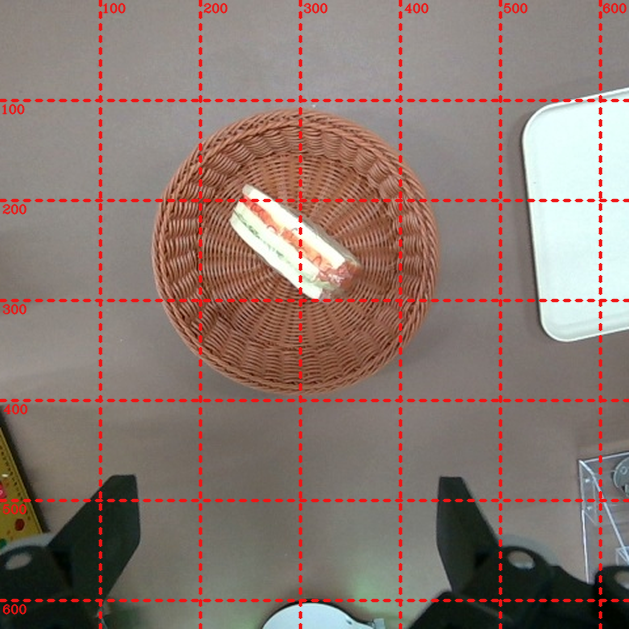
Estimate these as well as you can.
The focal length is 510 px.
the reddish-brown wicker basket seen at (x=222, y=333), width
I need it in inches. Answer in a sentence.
The real width of the reddish-brown wicker basket seen at (x=222, y=333) is roughly 11.4in.

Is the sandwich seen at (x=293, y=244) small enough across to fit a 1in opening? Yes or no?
No.

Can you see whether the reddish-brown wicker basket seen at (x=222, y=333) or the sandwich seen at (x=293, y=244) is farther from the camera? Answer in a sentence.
Checking the reddish-brown wicker basket seen at (x=222, y=333) against the sandwich seen at (x=293, y=244), the farther from the camera turns out to be the reddish-brown wicker basket.

